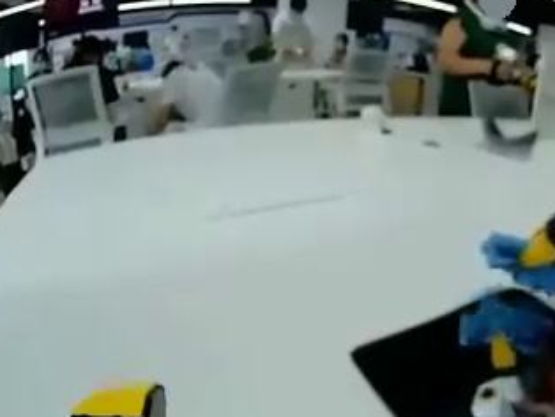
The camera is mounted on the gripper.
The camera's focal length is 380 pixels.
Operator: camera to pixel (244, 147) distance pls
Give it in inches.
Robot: 37.2
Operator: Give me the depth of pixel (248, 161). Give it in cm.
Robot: 83.9
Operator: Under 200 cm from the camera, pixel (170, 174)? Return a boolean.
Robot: true
